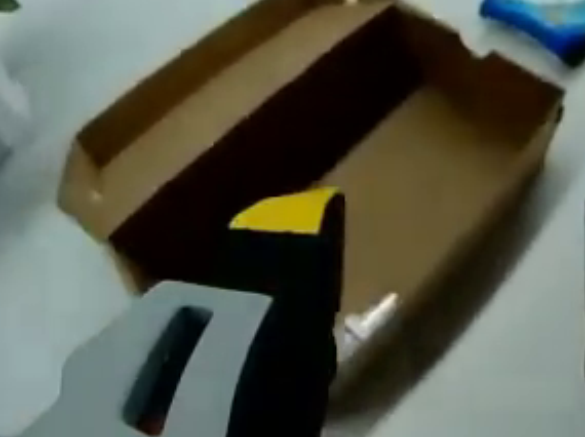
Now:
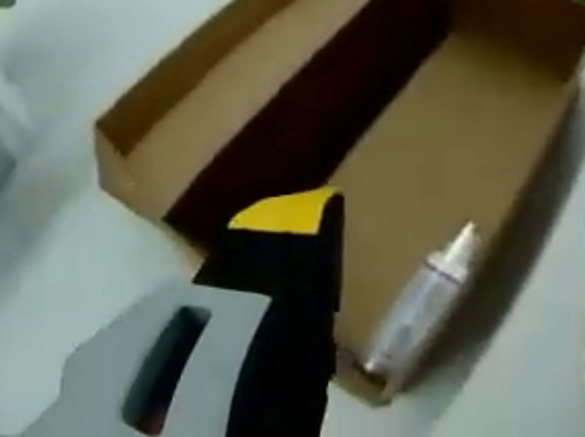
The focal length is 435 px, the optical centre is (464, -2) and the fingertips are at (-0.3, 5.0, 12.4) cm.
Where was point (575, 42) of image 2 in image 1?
[534, 115]
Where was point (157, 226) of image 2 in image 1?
[102, 245]
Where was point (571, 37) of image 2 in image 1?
[530, 111]
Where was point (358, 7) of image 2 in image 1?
[321, 53]
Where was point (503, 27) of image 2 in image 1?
[465, 91]
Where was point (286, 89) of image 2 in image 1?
[240, 127]
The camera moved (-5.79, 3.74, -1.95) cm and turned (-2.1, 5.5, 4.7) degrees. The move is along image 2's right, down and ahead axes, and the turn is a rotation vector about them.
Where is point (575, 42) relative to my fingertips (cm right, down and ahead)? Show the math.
Match in image 1: (534, 115)
Lens distortion: small
With the camera's turn undone = (534, 115) rotated by (2.1, -5.5, -4.7) degrees = (500, 93)
Shift in x = 500 - 575 = -75 px
Pixels from centre = 500 - 464 = 36 px
Depth = (focal length * move right - pixels from centre * move ahead) / shift = (435 * (-5.79) - 36 * (-1.95)) / (-75) = (-2518.65 - (-70.2)) / (-75) = -2448.45 / (-75) = 32.6 cm
Right of the camera ~ 8.6 cm
Down from the camera ~ 3.4 cm
From the fingertips = (right, down, depth) - fingertips = (8.6, 3.4, 32.6) - (-0.3, 5.0, 12.4) = (8.9, -1.6, 20.2) cm
Between the fingers? no
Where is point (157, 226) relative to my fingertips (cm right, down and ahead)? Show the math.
Match in image 1: (102, 245)
Lens distortion: too large to triangulate
Depth by eye ~ 17.3 cm
Right of the camera ~ -17.2 cm
Down from the camera ~ 12.8 cm
From the fingertips = (right, down, depth) - fingertips = (-17.2, 12.8, 17.3) - (-0.3, 5.0, 12.4) = (-16.9, 7.8, 4.9) cm
Between the fingers? no
